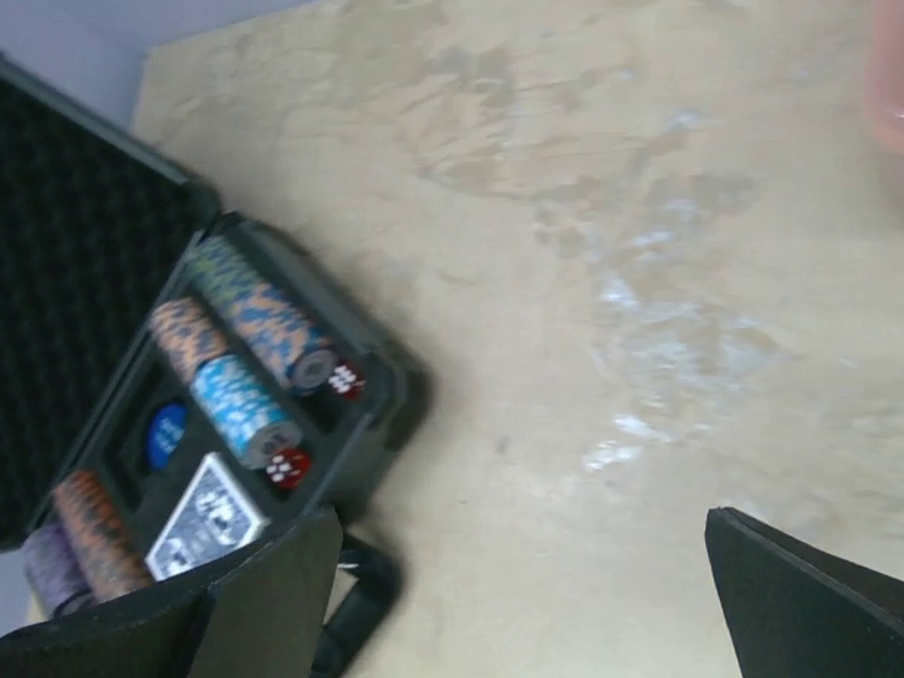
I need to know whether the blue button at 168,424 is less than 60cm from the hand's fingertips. yes
